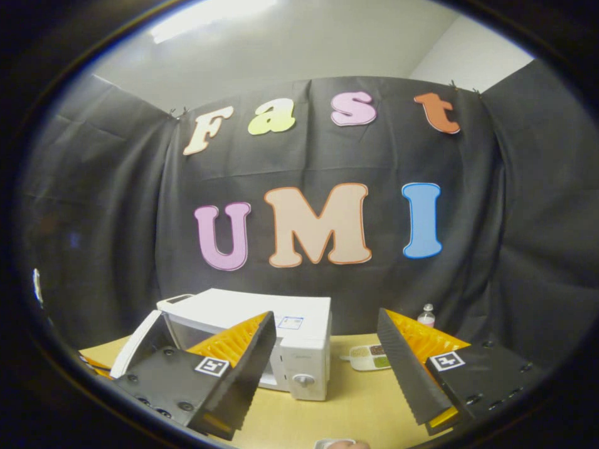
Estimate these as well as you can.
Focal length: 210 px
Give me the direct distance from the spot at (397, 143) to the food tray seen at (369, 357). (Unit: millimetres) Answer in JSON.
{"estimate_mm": 914}
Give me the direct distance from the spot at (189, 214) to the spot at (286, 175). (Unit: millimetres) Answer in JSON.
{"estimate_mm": 513}
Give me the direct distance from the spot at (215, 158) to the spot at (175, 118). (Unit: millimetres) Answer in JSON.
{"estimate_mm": 634}
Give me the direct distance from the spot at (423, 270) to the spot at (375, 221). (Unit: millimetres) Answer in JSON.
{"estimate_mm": 297}
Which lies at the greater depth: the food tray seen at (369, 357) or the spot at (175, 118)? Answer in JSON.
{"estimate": "spot at (175, 118)"}
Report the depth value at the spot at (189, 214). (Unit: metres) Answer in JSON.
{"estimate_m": 0.859}
